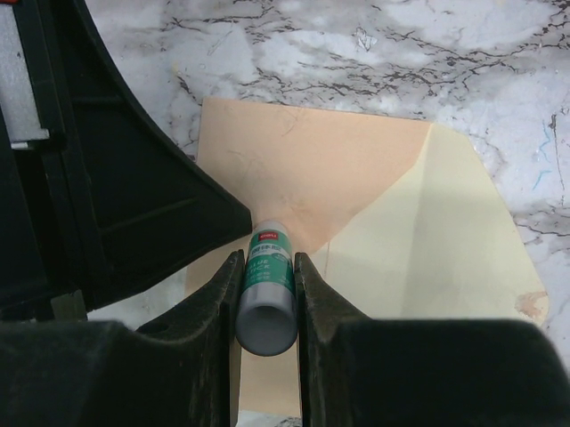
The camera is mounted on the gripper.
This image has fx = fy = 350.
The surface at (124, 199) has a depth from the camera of 11.7 centimeters.
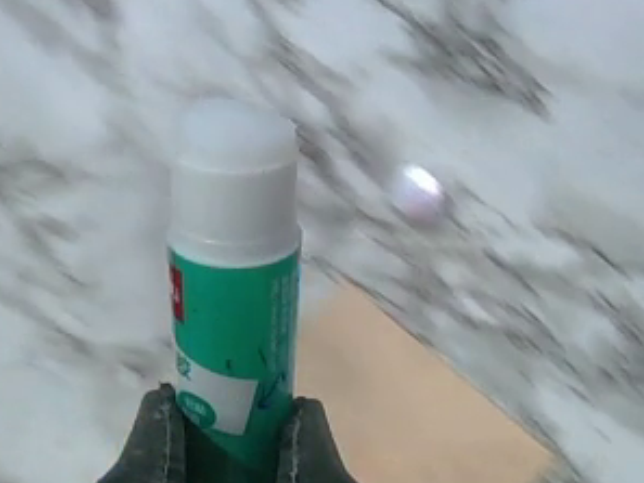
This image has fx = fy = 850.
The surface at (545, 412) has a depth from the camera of 32.9 centimeters.
